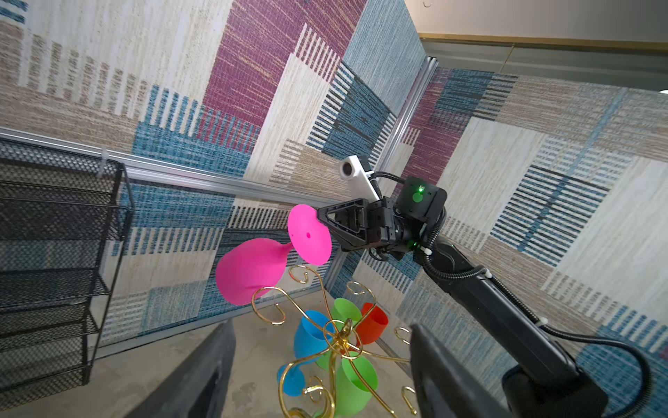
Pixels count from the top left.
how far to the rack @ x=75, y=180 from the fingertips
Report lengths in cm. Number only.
42.2

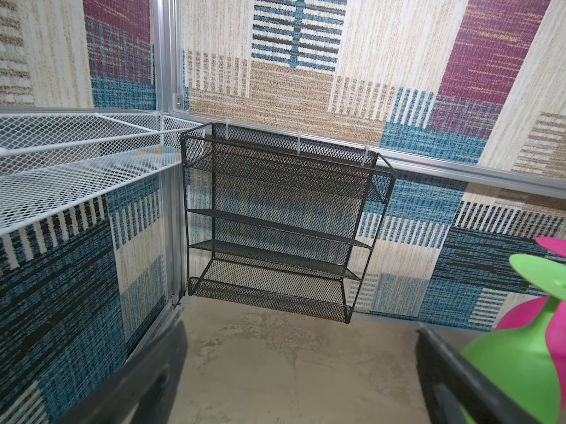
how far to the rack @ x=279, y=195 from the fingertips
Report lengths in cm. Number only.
44.8

